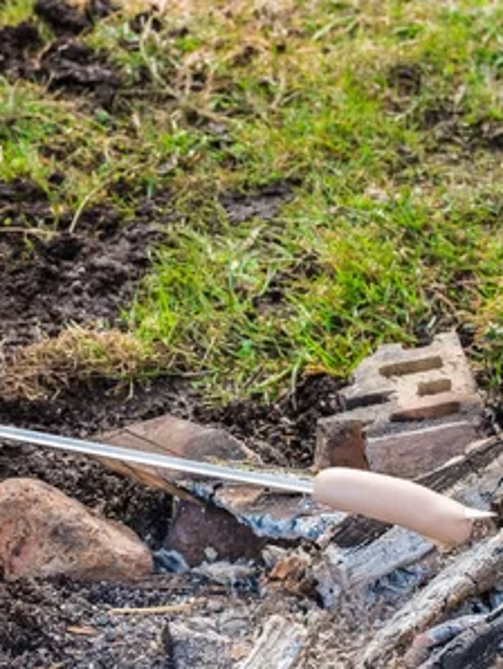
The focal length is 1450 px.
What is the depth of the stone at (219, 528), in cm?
254.7
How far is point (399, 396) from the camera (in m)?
2.64
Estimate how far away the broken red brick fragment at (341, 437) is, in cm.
264.3
